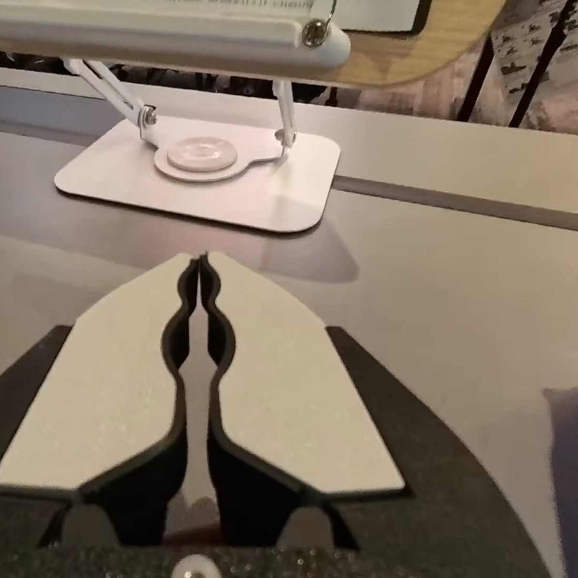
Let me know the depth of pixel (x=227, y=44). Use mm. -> 208 millimeters.
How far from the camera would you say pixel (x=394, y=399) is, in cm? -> 8.4 centimeters.
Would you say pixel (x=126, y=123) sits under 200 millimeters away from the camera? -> No.
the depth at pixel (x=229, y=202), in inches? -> 12.9 inches.
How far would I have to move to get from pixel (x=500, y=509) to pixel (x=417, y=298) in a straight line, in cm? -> 21.3 centimeters.
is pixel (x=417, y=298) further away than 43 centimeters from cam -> No.
